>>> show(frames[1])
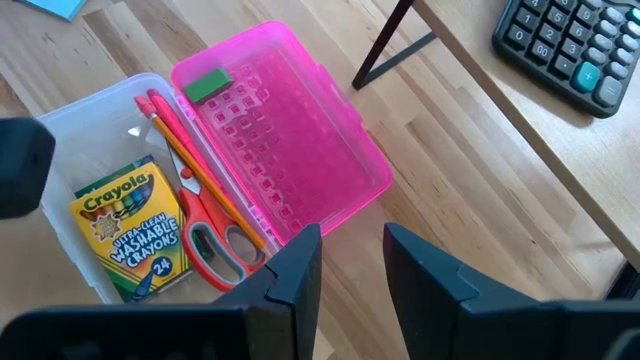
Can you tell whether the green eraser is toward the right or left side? left
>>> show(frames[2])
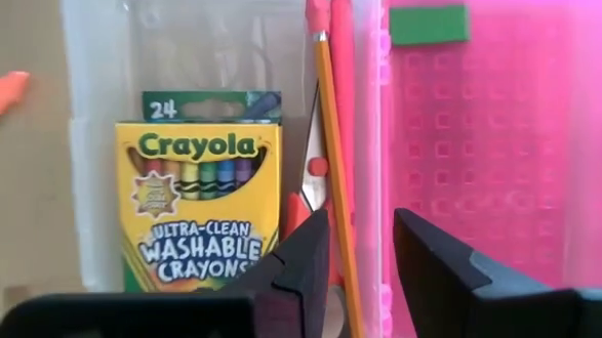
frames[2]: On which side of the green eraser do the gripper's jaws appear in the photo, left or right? left
